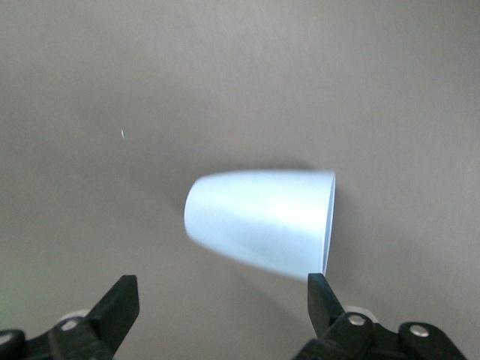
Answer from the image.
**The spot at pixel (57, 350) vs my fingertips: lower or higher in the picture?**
lower

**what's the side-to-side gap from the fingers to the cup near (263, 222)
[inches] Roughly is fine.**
right 1 in

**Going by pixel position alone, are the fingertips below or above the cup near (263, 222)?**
below

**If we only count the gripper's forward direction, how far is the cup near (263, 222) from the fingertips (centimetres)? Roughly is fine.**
4 cm

